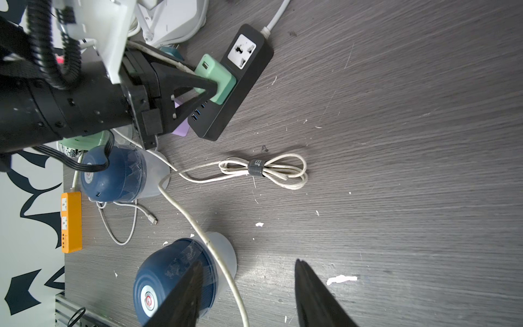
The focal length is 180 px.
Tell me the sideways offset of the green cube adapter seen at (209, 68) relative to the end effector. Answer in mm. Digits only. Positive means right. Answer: -51
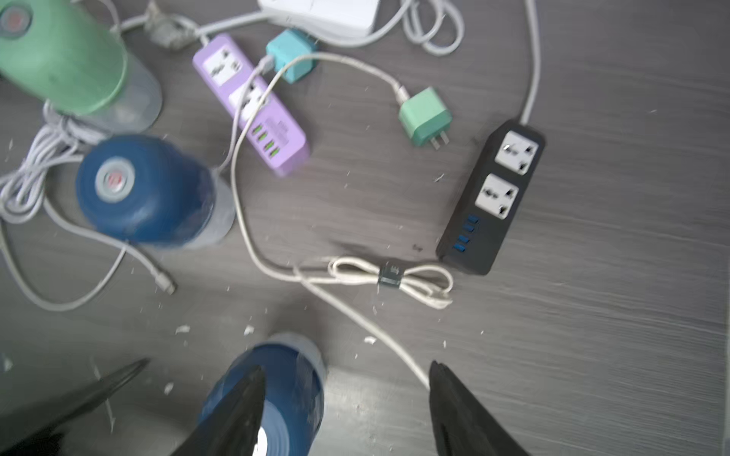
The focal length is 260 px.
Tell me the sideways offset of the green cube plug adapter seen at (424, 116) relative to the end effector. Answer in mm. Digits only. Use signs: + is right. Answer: +77
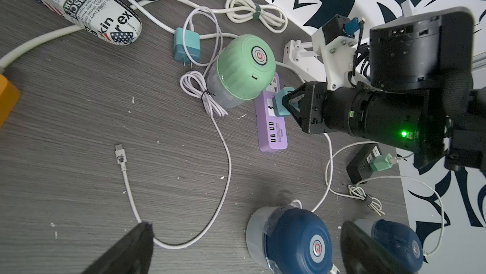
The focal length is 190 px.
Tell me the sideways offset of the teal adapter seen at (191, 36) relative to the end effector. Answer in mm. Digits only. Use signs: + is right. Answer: -86
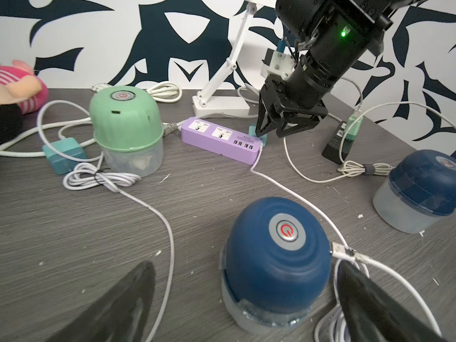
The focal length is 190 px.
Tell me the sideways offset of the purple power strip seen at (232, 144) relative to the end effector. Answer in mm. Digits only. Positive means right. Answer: -14
